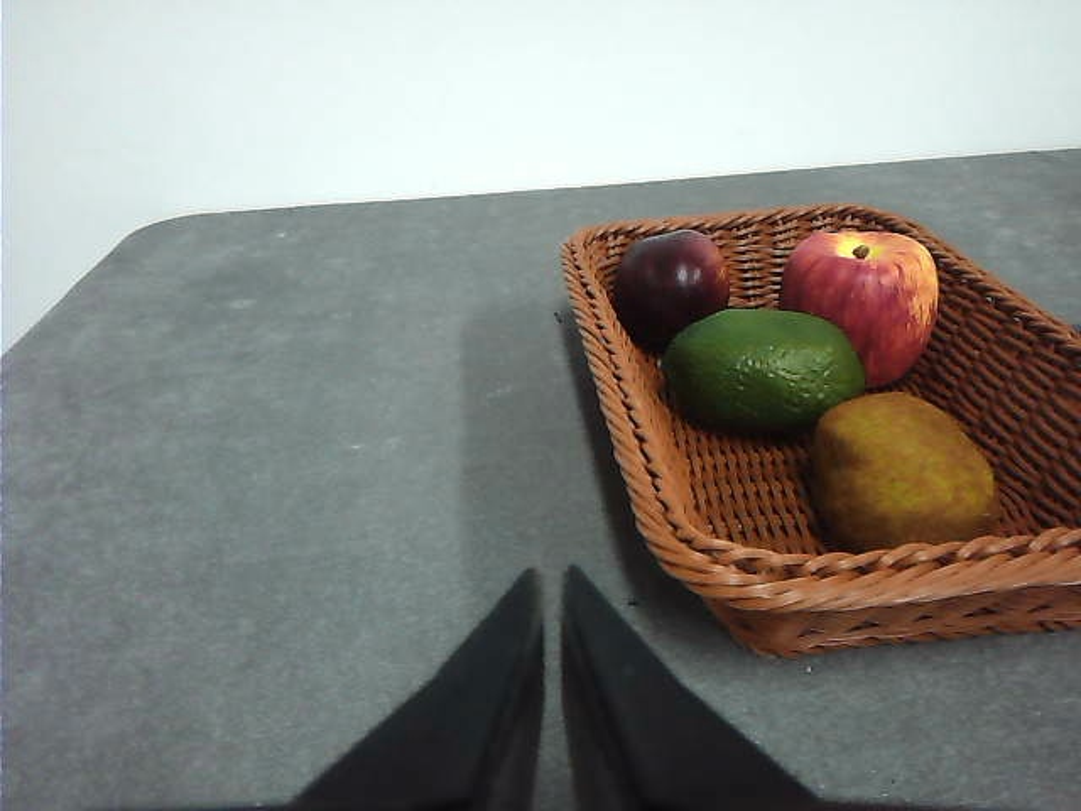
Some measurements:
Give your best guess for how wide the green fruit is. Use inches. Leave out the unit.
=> 2.2
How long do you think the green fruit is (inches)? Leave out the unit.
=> 3.3
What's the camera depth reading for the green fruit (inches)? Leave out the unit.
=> 12.4
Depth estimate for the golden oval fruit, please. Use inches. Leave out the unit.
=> 10.0
